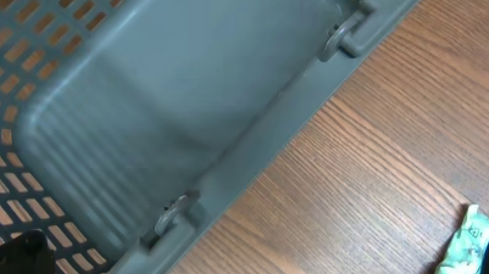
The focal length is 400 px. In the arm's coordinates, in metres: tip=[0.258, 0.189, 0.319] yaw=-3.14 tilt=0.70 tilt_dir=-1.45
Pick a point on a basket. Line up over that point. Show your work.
Basket: at (162, 78)
Spot straight below the gripper: (278, 223)
Error right in the image ≈ -0.125 m
Error up in the image ≈ 0.153 m
Image right, in the arm's axes = (cos(yaw), sin(yaw)) = (cos(-3.14), sin(-3.14)) = (-1.000, -0.002)
Image up, in the arm's axes = (-sin(yaw), cos(yaw)) = (0.002, -1.000)
Move = error right · image right + error up · image up = -0.125 · (-1.000, -0.002) + 0.153 · (0.002, -1.000) = (0.125, -0.153) m
Goal = tip + move = (0.258, 0.189) + (0.125, -0.153) = (0.383, 0.036) m
Length of the move = √(0.125² + (-0.153)²) = 0.198 m
Lined up before moving (within 0.02 m)? 0.198 ≥ 0.02, so no
